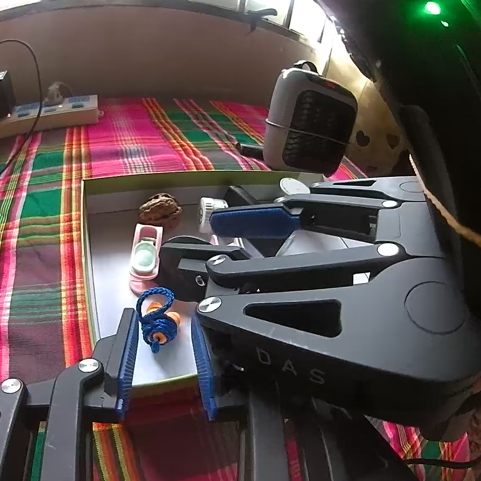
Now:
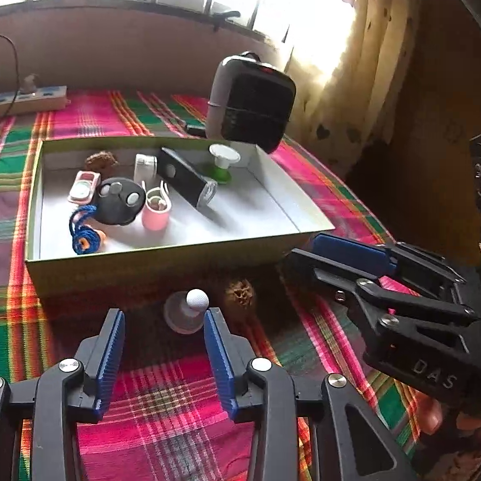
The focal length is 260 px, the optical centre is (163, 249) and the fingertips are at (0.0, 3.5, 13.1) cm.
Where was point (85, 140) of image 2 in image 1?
[137, 177]
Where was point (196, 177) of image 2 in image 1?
[275, 228]
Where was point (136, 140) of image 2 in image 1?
[198, 177]
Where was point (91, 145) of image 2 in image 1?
[145, 183]
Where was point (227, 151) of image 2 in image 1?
[298, 187]
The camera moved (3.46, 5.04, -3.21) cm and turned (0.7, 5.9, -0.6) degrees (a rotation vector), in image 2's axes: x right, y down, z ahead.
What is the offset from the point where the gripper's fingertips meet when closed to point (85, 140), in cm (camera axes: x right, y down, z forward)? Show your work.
Match in image 1: (137, 177)
Lens distortion: too large to triangulate
Depth by eye ≈ 22.0 cm
Right of the camera ≈ -7.4 cm
Down from the camera ≈ -10.1 cm
Offset = (right, down, depth) − fingertips = (-7.4, -10.1, 22.0) − (0.0, 3.5, 13.1) = (-7.4, -13.6, 8.9) cm
Would closing now pinch that exact spot? no
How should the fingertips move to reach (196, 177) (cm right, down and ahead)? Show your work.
Match in image 1: (275, 228)
Lens distortion: small
Corrected for the turn = (275, 228) rotated by (-0.7, -5.9, 0.6) degrees = (245, 233)
Disparity in y = 233 − 177 = 56 px
Pixels from centre = 233 − 249 = -16 px
Depth = (focal length × move down − pixels from centre × move ahead) / disparity = (260 × 5.04 − (-16) × (-3.21)) / 56 = (1310.4 − 51.36) / 56 = 1259.04 / 56 = 22.5 cm
Right of the camera ≈ 2.9 cm
Down from the camera ≈ -6.4 cm
Offset = (right, down, depth) − fingertips = (2.9, -6.4, 22.5) − (0.0, 3.5, 13.1) = (2.9, -9.9, 9.4) cm
Would closing now pinch that exact spot? no
